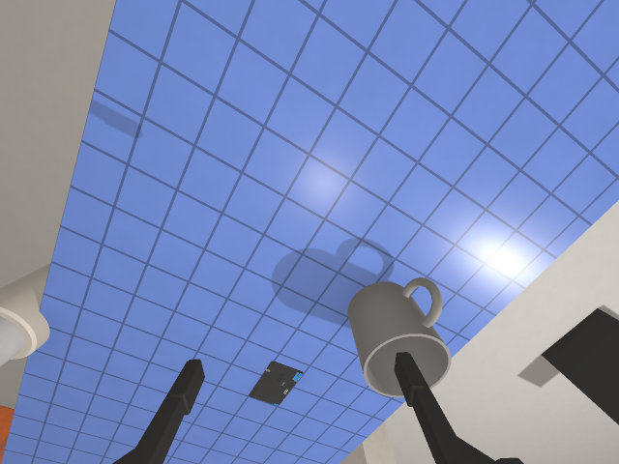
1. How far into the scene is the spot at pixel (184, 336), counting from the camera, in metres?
Approx. 0.335 metres
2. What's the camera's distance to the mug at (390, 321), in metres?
Approx. 0.250 metres
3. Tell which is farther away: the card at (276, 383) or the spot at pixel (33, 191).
The spot at pixel (33, 191)
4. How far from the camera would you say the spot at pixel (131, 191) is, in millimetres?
Approx. 260 millimetres
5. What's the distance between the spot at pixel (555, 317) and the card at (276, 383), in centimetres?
Approx. 198.0 centimetres
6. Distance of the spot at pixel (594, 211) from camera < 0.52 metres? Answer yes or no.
Yes
